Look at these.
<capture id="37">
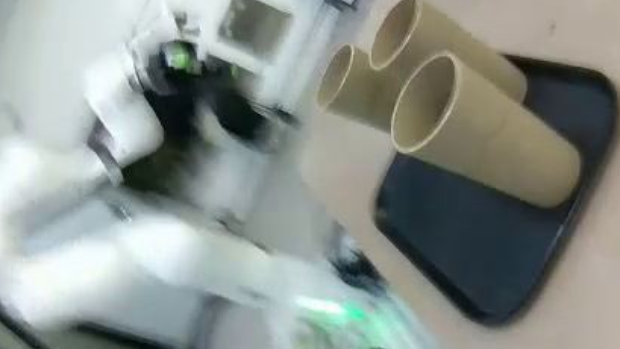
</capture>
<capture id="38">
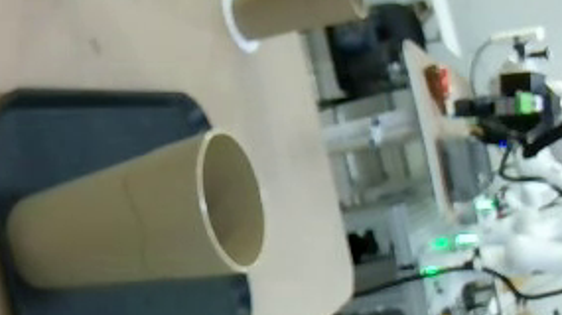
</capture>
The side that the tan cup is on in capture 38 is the left.
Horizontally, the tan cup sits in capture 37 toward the right.
